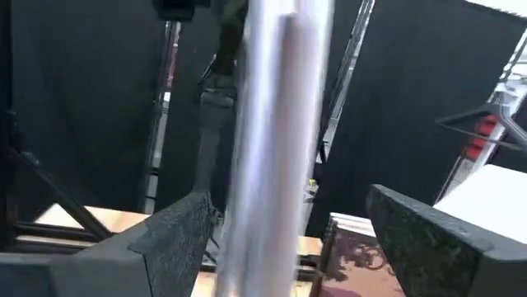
<question>in gripper frame, up/down to the book at pixel (357,275)?</question>
<answer>The book at pixel (357,275) is 14.5 cm down.</answer>
<question>What forward advance puts the fingertips level with the book at pixel (357,275)?</question>
<answer>9.9 cm ahead.</answer>
<question>Which way is the book at pixel (357,275), left or right of the gripper jaws?</question>
<answer>Should be right.</answer>
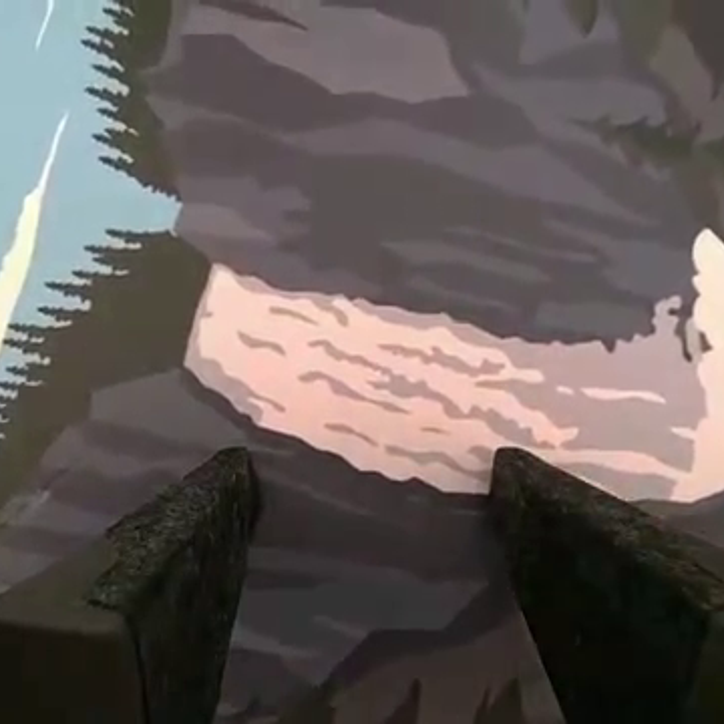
<question>in gripper frame, up/down to the cover at pixel (99,238)?</question>
<answer>The cover at pixel (99,238) is 3.9 cm up.</answer>
<question>What forward advance puts the fingertips level with the cover at pixel (99,238)?</question>
<answer>1.1 cm ahead.</answer>
<question>Which way is the cover at pixel (99,238), left or right of the gripper jaws?</question>
<answer>Should be left.</answer>
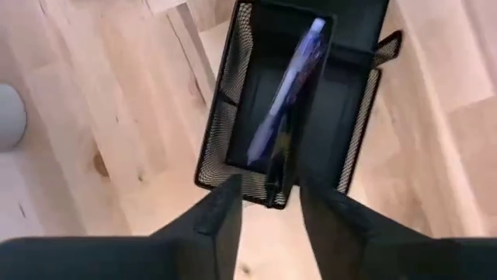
<question>in gripper frame, up/down to the small white pot at pixel (12,112)?</question>
<answer>The small white pot at pixel (12,112) is 0.2 cm up.</answer>
<question>What forward advance puts the fingertips level with the small white pot at pixel (12,112)?</question>
<answer>13.4 cm ahead.</answer>
<question>Which way is the small white pot at pixel (12,112), left or right of the gripper jaws?</question>
<answer>Should be left.</answer>
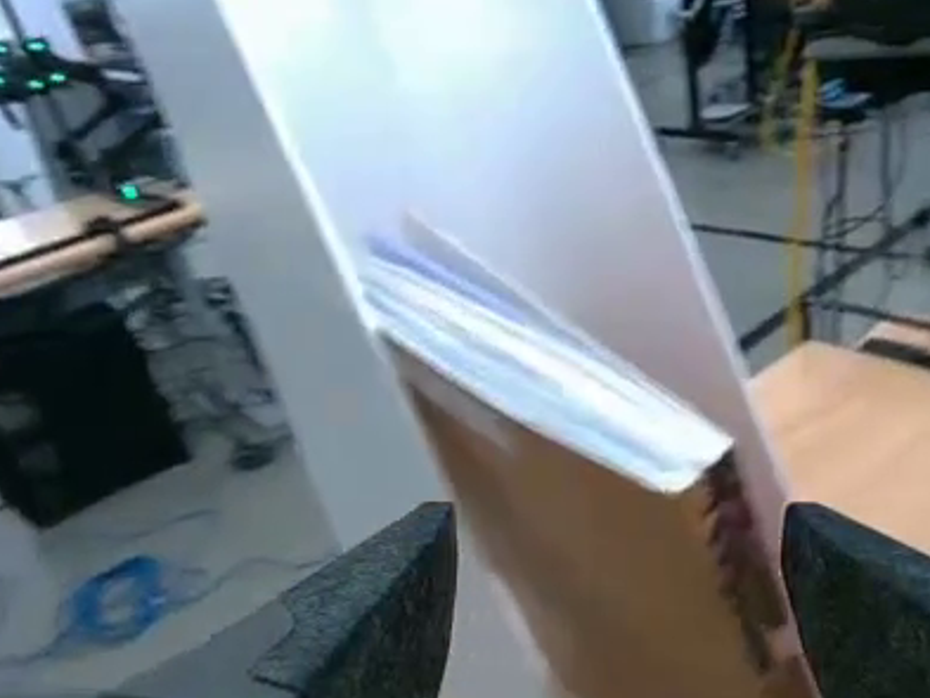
<question>in gripper frame, up/down to the brown book at pixel (616,460)?</question>
<answer>The brown book at pixel (616,460) is 0.8 cm up.</answer>
<question>What forward advance puts the fingertips level with the brown book at pixel (616,460)?</question>
<answer>1.1 cm ahead.</answer>
